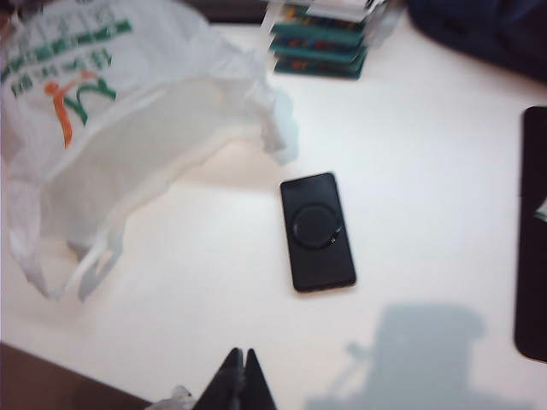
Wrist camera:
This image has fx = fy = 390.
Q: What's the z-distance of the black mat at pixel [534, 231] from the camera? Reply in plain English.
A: The depth is 40.7 centimetres.
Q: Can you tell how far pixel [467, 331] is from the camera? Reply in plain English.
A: Estimated at 38.7 centimetres.
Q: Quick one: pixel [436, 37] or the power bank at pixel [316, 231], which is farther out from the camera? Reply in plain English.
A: Pixel [436, 37], I'd say.
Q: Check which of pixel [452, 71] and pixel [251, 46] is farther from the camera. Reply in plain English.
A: Farther: pixel [251, 46]
